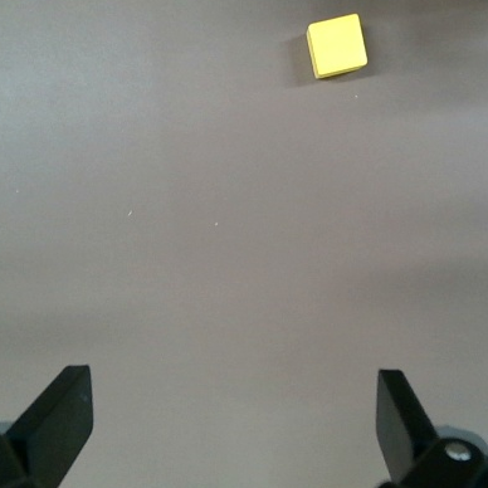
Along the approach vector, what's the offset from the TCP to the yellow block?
32.7 cm
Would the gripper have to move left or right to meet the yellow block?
right
